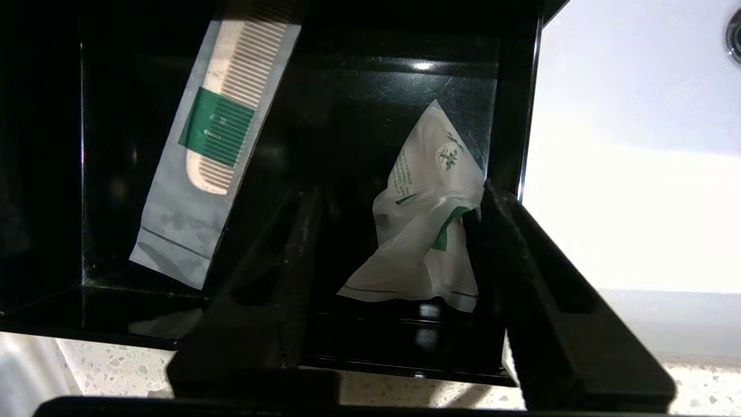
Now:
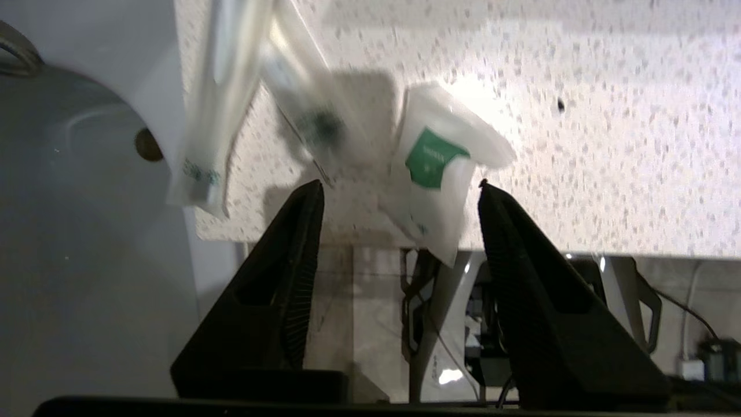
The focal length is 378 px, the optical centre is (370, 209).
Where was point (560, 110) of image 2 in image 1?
out of view
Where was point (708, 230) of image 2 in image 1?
out of view
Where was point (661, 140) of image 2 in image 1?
out of view
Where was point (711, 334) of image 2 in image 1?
out of view
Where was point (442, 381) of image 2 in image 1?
out of view
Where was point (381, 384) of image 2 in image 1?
out of view
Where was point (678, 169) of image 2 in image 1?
out of view
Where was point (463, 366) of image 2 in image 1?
out of view
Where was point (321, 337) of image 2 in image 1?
out of view
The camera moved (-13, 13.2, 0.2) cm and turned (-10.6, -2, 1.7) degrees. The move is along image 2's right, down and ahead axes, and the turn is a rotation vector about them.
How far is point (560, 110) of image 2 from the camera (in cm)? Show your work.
In image 1: out of view, so can't triangulate
Depth ≈ 21.2 cm
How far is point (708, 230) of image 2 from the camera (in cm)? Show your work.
In image 1: out of view, so can't triangulate
Depth ≈ 21.9 cm
